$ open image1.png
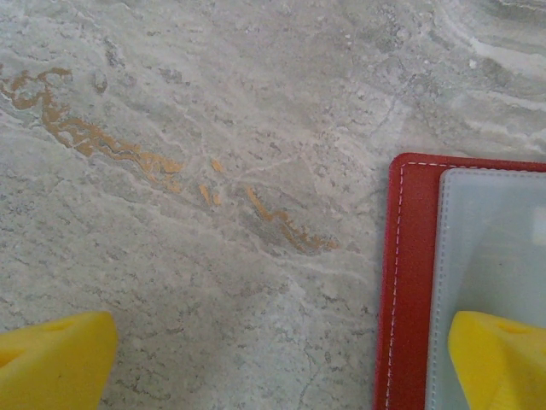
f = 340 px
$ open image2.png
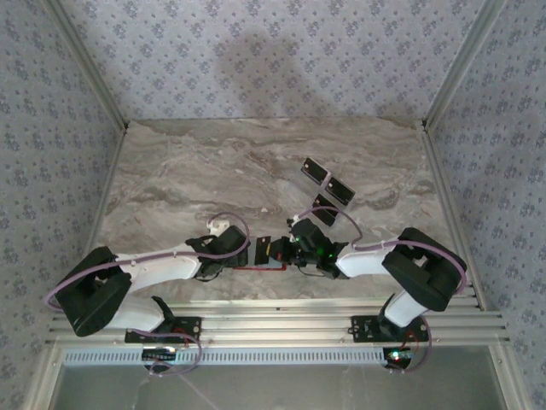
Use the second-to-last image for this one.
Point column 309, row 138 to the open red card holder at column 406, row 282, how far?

The distance from point column 309, row 138 to the open red card holder at column 406, row 282 is 5.3cm.

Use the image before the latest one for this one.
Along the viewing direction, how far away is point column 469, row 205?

The distance from the camera to point column 469, row 205 is 9.9cm.

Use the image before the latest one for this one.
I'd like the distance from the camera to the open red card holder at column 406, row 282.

From where the picture was taken, the open red card holder at column 406, row 282 is about 9.9cm away.

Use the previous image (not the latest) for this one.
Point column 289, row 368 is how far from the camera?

The camera is separated from point column 289, row 368 by 10.1cm.

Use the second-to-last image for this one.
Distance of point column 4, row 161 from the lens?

The camera is separated from point column 4, row 161 by 10.7cm.

